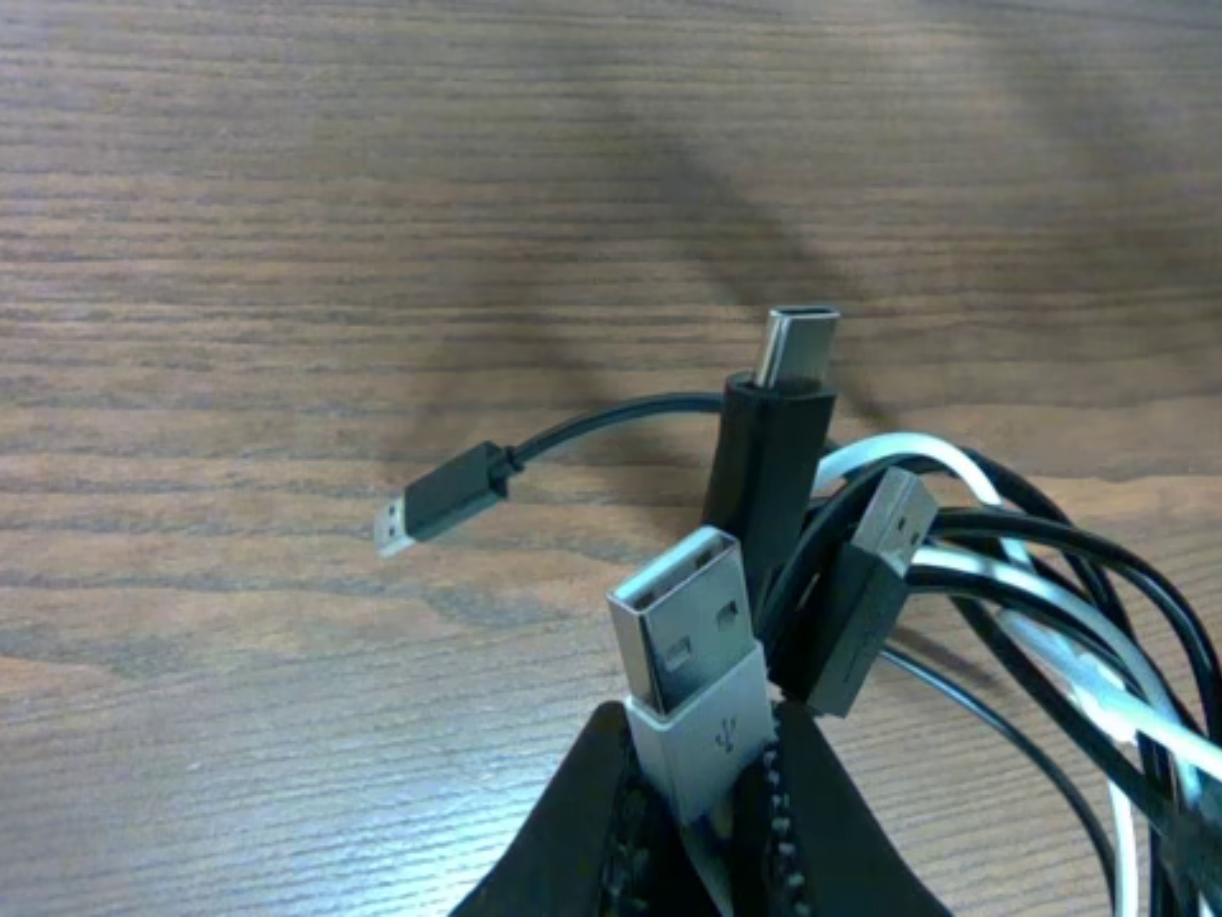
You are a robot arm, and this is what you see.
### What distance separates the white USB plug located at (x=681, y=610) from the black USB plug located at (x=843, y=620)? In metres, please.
approximately 0.036 metres

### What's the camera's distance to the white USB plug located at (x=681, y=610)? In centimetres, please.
approximately 7.4 centimetres

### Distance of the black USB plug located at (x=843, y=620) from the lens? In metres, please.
approximately 0.104 metres

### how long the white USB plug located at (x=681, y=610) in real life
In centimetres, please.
approximately 2.5 centimetres

